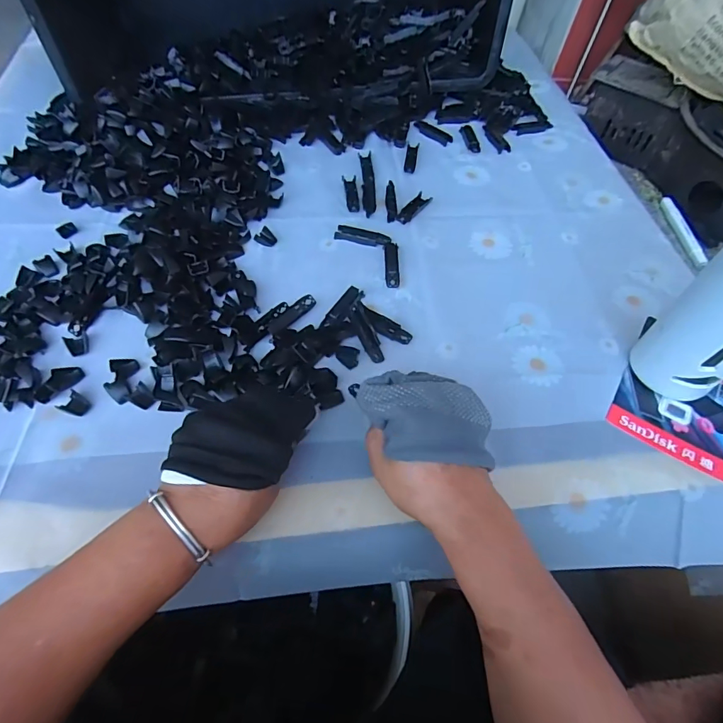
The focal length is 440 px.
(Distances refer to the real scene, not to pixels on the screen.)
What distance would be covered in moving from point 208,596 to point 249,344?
8.52 inches

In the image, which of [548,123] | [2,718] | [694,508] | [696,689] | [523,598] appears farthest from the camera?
[548,123]

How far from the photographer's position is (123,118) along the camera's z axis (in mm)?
540

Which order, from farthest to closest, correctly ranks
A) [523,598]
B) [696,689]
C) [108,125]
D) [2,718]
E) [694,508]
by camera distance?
[108,125] > [696,689] > [694,508] > [523,598] > [2,718]

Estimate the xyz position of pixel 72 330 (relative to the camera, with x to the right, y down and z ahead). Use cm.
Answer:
(-28.0, -3.0, 42.6)

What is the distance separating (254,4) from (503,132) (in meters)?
0.497

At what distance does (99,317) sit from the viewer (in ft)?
1.450

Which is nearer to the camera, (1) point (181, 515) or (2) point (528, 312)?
(1) point (181, 515)

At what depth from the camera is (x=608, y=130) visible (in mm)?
756

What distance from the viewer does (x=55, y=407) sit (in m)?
0.383

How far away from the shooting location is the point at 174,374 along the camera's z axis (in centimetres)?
40.4

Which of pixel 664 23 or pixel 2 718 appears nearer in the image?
pixel 2 718

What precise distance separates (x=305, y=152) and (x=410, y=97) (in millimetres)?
172

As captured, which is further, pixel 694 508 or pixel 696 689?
pixel 696 689

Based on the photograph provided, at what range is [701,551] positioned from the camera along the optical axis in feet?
1.194

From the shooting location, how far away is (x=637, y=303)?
47.4 cm

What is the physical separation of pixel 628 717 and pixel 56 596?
34.1 centimetres

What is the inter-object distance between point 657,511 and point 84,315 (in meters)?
0.550

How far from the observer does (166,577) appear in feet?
0.876

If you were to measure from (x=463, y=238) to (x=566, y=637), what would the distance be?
401mm

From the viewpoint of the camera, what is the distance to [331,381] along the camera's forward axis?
1.318 ft

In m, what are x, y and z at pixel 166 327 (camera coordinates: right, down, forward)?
(-0.190, -0.033, 0.430)

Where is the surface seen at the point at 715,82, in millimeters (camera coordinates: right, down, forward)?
(463, -366, 578)
